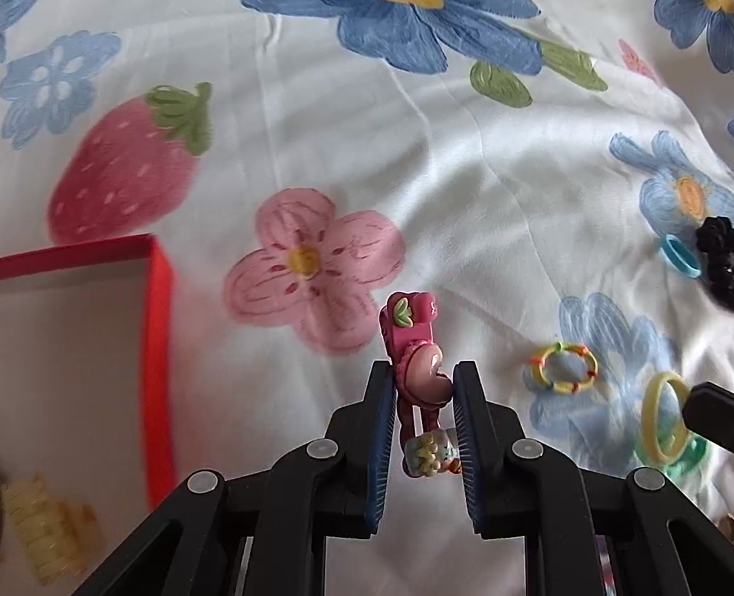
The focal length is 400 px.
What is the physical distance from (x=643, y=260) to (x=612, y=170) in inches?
2.70

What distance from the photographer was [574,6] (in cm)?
28.8

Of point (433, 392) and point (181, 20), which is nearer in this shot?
point (433, 392)

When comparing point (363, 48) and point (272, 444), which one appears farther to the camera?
point (363, 48)

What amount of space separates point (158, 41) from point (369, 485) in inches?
10.71

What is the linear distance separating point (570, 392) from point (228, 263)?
0.144 metres

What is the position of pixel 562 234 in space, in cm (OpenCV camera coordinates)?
(9.2, -2.9, 17.0)

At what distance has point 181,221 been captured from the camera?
15.4 centimetres

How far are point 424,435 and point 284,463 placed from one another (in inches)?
1.74

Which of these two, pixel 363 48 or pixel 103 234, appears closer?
pixel 103 234

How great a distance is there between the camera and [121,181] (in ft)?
0.517

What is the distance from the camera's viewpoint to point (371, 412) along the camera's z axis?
0.095m

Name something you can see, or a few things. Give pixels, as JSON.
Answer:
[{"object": "red box", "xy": [157, 348]}]

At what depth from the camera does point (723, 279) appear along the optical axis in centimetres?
17.1

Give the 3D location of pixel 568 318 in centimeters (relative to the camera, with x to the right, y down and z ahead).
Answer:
(8.4, 0.9, 15.3)

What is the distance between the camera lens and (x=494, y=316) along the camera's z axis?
15.0 cm

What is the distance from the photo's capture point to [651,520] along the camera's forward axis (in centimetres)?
5.0

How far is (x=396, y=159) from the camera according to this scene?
17.3cm
